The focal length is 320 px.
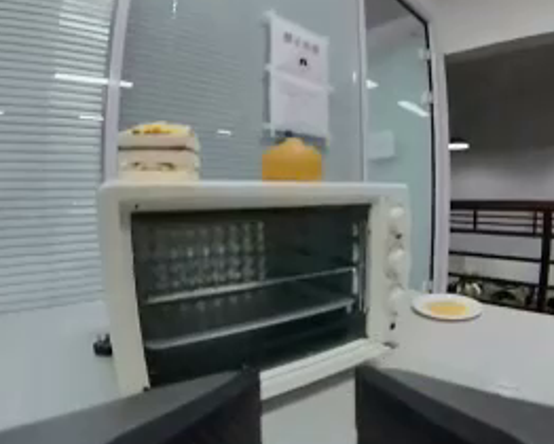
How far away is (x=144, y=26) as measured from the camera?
2.621 feet

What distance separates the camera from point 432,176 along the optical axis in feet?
6.726

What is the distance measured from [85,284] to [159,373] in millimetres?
551

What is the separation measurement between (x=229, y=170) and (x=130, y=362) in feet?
2.593

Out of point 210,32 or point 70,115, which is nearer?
point 70,115

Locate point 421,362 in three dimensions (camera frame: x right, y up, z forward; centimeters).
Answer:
(21.6, -21.4, 42.7)

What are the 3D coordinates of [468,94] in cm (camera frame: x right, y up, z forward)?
(339.3, 229.9, 484.8)

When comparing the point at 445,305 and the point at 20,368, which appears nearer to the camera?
the point at 20,368

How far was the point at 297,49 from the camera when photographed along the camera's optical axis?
1.145 meters

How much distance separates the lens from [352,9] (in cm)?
135.9

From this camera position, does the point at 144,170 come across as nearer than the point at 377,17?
Yes

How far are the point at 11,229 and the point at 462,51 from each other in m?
2.687

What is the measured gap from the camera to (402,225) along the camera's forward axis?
43.4cm

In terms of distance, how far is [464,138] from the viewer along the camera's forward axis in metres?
5.187

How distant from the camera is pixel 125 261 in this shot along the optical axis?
0.284 metres

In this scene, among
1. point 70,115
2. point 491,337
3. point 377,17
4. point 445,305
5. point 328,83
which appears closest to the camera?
point 491,337

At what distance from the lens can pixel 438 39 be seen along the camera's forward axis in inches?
78.74

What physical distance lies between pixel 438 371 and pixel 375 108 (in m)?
1.459

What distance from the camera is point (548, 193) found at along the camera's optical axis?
4518 mm

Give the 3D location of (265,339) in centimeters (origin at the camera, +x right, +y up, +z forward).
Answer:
(-1.8, -16.9, 44.0)

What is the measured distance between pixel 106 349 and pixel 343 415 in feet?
1.246

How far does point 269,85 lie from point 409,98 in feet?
3.850

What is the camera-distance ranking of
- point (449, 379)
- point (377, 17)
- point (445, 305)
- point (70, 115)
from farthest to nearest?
point (377, 17), point (70, 115), point (445, 305), point (449, 379)
